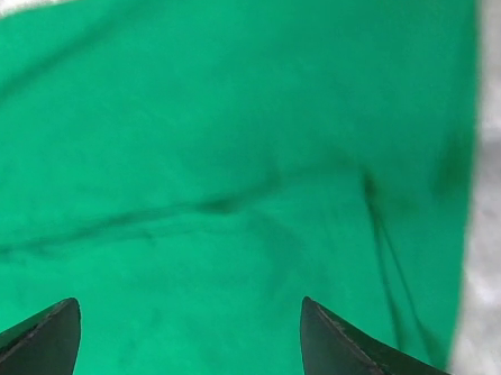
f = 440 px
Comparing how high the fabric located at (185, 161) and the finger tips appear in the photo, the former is higher.
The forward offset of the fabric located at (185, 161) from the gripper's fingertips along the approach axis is 9.3 cm.
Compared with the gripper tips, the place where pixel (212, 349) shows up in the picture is lower.
